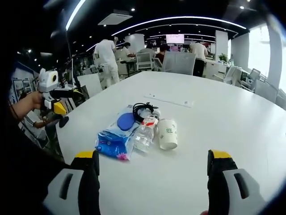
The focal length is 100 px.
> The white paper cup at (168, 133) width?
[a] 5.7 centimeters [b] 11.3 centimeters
[a]
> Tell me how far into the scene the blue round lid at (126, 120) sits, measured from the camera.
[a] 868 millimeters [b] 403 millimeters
[b]
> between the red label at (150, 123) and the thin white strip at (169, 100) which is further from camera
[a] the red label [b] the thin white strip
[b]
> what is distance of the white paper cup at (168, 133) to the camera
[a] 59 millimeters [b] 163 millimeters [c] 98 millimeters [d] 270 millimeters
[d]
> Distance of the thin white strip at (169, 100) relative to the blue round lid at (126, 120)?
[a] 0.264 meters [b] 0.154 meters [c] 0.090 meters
[a]
